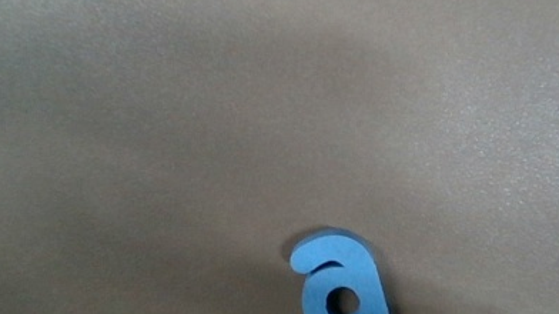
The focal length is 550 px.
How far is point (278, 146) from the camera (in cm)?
16.3
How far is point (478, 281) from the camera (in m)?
0.165
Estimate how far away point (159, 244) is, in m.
0.167
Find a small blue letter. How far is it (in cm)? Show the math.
Pixel: (335, 259)
Edges: (302, 297), (378, 276)
Size in the image = √((378 - 302)² + (297 - 276)²) = 79 px
Physical size ≈ 2.3 cm
Distance from the camera = focal length × physical size / size in the image = 550 × 2.3 / 79 = 16.0 cm
